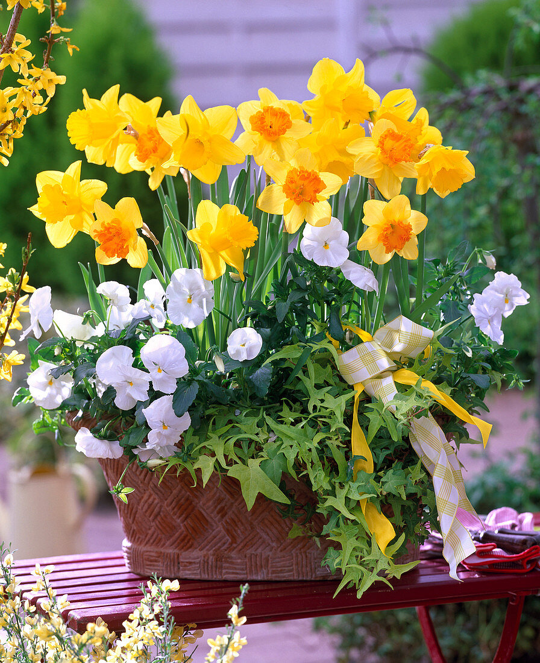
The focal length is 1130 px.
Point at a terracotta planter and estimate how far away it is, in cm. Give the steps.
Location: (208, 530)
Edge pixels: (117, 504), (328, 570)
Span in the image = √((328 - 117)² + (570 - 504)²) = 221 px
Real span ≈ 23.1 cm
Depth = focal length × real span / span in the image = 1130 × 23.1 / 221 = 118.1 cm
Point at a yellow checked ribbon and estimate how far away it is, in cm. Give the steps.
Location: (423, 431)
Edge pixels: (378, 329), (455, 576)
Span in the image = √((455 - 378)² + (576 - 329)²) = 259 px
Real span ≈ 26.1 cm
Depth = focal length × real span / span in the image = 1130 × 26.1 / 259 = 113.9 cm
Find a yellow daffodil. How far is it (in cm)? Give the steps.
Location: (144, 141)
Edge pixels: (132, 94), (153, 190)
Span in the image = √((153 - 132)² + (190 - 94)²) = 98 px
Real span ≈ 10.3 cm
Depth = focal length × real span / span in the image = 1130 × 10.3 / 98 = 118.8 cm
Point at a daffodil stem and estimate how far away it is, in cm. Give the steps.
Location: (420, 257)
Edge pixels: (419, 305), (424, 193)
Span in the image = √((424 - 419)² + (305 - 193)²) = 112 px
Real span ≈ 12.1 cm
Depth = focal length × real span / span in the image = 1130 × 12.1 / 112 = 122.1 cm
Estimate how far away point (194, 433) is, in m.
1.15
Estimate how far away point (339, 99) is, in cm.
116.2
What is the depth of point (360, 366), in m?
1.15
